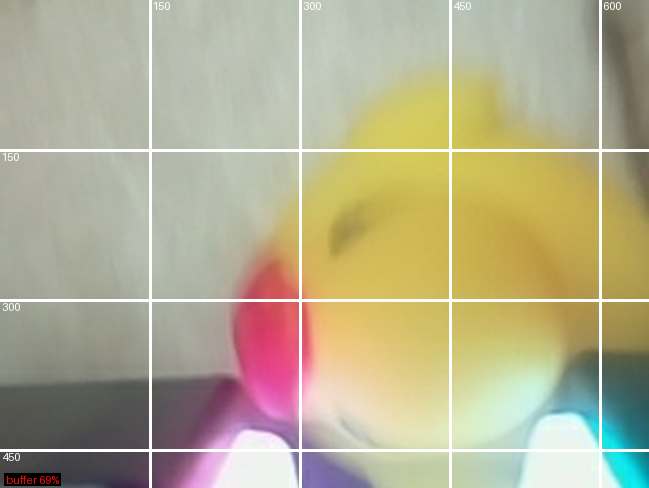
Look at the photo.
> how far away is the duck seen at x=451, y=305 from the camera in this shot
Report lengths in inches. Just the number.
2.9
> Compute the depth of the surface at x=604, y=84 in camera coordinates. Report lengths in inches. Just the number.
2.9
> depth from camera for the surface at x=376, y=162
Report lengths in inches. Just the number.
3.0
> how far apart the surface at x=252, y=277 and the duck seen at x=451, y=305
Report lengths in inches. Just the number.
0.7
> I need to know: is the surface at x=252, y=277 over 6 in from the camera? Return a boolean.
false
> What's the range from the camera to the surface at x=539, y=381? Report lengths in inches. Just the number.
2.9
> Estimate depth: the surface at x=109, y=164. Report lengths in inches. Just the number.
3.1
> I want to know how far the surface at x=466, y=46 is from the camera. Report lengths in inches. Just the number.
3.0
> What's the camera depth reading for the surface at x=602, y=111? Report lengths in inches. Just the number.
2.9
